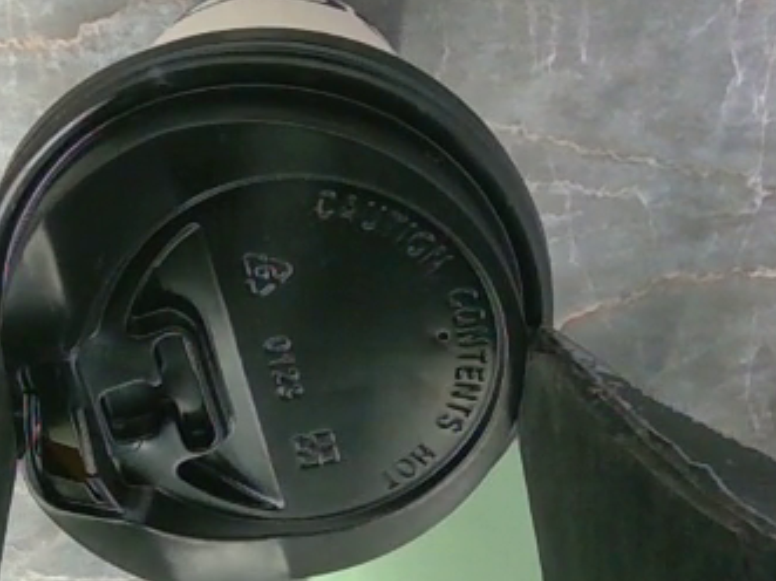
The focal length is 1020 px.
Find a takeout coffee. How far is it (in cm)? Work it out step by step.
Pixel: (266, 329)
Endpoints: (106, 69), (408, 541)
Size in pixels = √((408 − 106)² + (541 − 69)²) = 560 px
Real size ≈ 8.4 cm
Depth = focal length × real size / size in pixels = 1020 × 8.4 / 560 = 15.3 cm
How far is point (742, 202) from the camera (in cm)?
28.1
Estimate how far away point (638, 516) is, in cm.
9.8
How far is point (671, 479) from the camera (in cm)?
9.0
